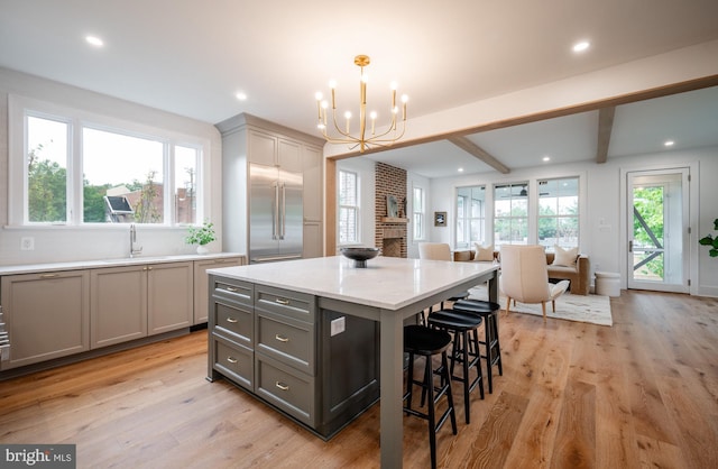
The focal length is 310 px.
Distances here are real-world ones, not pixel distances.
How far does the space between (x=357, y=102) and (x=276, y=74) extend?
1021 mm

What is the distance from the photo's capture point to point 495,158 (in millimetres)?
6477

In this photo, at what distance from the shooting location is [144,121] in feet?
12.1

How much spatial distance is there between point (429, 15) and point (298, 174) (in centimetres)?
302

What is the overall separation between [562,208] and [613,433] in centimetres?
639

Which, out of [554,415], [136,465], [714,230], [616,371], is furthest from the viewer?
[714,230]

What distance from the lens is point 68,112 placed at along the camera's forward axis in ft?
10.5

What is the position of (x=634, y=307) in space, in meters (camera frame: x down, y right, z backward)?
(1.14, 4.28, -4.80)

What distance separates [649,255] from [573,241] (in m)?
1.26

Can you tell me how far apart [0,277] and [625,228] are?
29.7 ft

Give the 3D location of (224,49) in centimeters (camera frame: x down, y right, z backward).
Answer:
(-154, -112, -258)

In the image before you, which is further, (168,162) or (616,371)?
(168,162)

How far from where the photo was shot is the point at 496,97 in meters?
3.43

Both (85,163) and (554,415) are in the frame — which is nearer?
(554,415)

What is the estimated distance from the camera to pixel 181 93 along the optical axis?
338 centimetres

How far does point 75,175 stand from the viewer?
3248mm

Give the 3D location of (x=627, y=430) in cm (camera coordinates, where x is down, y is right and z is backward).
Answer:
(118, 163, -187)

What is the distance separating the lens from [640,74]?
2684 millimetres

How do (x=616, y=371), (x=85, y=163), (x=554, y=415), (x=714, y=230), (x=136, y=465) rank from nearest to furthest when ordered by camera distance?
(x=136, y=465) → (x=554, y=415) → (x=616, y=371) → (x=85, y=163) → (x=714, y=230)

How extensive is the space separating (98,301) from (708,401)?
4989mm

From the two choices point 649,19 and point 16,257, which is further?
point 16,257

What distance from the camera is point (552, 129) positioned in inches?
183

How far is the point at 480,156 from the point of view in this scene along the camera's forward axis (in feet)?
19.6
